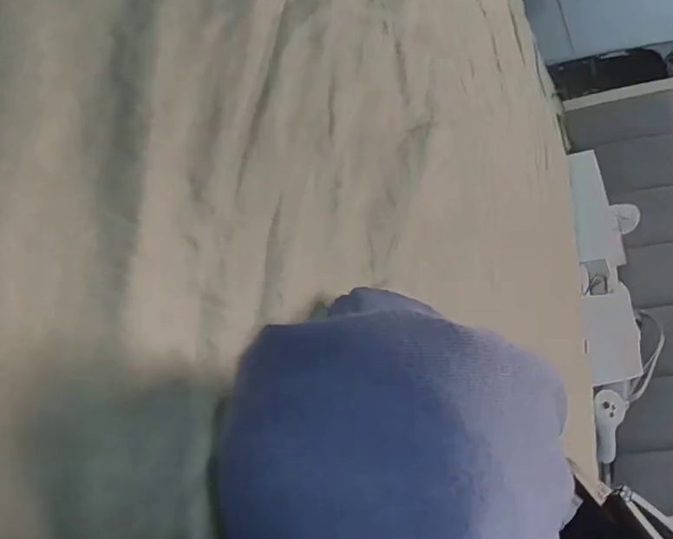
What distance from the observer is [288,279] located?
120 mm

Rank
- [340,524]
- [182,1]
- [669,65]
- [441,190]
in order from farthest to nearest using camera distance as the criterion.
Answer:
[669,65] → [441,190] → [182,1] → [340,524]

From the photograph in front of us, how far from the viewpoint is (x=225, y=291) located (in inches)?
3.99

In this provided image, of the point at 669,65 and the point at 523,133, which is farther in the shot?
the point at 669,65

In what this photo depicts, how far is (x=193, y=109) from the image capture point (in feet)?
0.34

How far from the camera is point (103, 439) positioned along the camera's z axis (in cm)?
7.0

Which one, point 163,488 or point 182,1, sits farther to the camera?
point 182,1

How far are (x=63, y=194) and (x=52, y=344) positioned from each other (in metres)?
0.02

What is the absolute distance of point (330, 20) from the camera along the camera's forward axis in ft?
0.54

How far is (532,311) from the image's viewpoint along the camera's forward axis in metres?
0.39

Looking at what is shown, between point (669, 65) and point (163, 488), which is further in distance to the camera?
point (669, 65)

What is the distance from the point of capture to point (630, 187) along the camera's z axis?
42.95 inches

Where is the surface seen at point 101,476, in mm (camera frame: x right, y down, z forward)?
(-38, 30, 68)

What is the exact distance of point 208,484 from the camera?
0.283 feet

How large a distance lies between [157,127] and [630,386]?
3.027ft

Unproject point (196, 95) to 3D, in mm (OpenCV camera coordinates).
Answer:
(-32, -38, 103)

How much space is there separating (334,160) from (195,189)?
2.39 inches

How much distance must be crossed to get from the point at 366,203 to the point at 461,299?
90 mm

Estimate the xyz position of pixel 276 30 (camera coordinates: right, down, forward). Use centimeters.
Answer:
(-2.0, -6.9, 13.4)

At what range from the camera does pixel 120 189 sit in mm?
83

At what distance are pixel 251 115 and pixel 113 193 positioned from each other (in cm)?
4.8

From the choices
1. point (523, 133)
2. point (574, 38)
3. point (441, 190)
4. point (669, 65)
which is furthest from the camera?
point (669, 65)

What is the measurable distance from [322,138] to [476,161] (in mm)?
187
